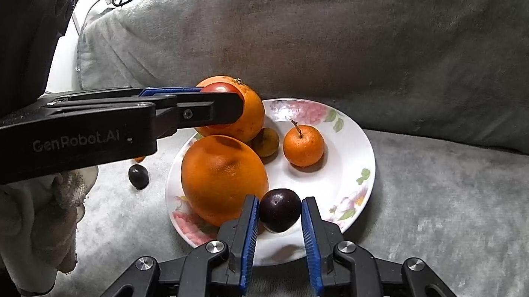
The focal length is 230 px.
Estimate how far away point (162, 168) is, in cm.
24.8
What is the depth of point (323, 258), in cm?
7.1
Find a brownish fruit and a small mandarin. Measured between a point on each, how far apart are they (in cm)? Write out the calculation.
Brownish fruit: at (266, 142), depth ≈ 21.9 cm
Small mandarin: at (304, 146), depth ≈ 19.7 cm
Difference across the image ≈ 3.3 cm
Depth difference = 21.9 - 19.7 = 2.2 cm
Distance = √(difference across the image² + depth difference²) = √(3.3² + 2.2²) = 4.0 cm
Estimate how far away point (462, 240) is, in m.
0.129
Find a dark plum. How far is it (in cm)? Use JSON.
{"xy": [279, 210], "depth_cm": 11.2}
